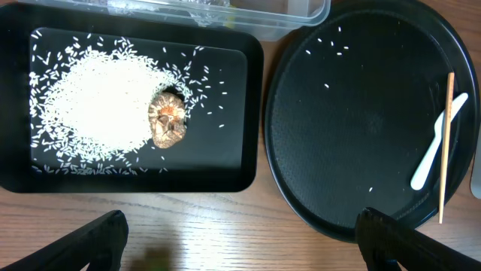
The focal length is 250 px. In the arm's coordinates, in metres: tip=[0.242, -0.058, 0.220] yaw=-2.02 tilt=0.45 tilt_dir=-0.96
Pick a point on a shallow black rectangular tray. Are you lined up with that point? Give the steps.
Shallow black rectangular tray: pixel (211, 161)
Going straight down, the gripper lands at: (200, 149)
Gap right in the picture: about 0.013 m
Gap up in the picture: about -0.016 m
Picture right, in the arm's axes = (cos(yaw), sin(yaw)) = (cos(-2.02), sin(-2.02)) = (-0.434, -0.901)
Picture up, in the arm's axes = (-sin(yaw), cos(yaw)) = (0.901, -0.434)
Move = gap right * picture right + gap up * picture up = 0.013 * (-0.434, -0.901) + (-0.016) * (0.901, -0.434) = (-0.020, -0.005) m
Goal = tip + move = (0.242, -0.058) + (-0.020, -0.005) = (0.222, -0.063) m
Distance to move = sqrt((-0.020)^2 + (-0.005)^2) = 0.021 m
Lined up (within 0.02 m)? 0.021 >= 0.02, so no
